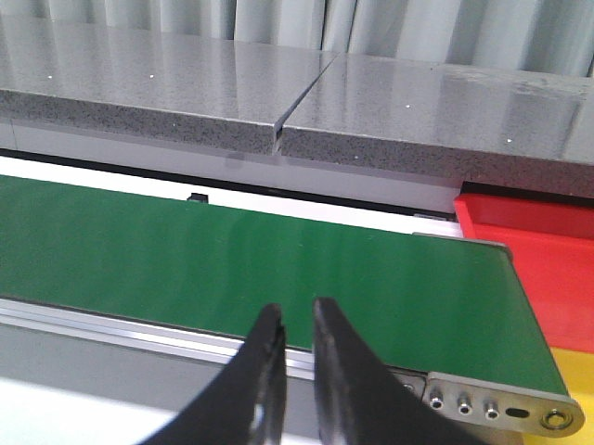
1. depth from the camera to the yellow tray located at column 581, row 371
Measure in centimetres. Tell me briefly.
I'd estimate 33.0 cm.
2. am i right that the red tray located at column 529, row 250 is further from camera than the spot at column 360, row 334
Yes.
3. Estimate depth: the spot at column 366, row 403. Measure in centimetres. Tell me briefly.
The depth is 7.0 cm.
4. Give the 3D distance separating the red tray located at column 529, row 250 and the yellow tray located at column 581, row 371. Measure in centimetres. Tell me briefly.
approx 19.5 cm
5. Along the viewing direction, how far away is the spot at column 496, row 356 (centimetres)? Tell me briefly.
Roughly 26.4 cm.
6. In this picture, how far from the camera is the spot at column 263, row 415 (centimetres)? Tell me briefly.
Its depth is about 7.8 cm.
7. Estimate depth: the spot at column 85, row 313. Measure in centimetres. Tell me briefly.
Somewhere near 27.1 cm.
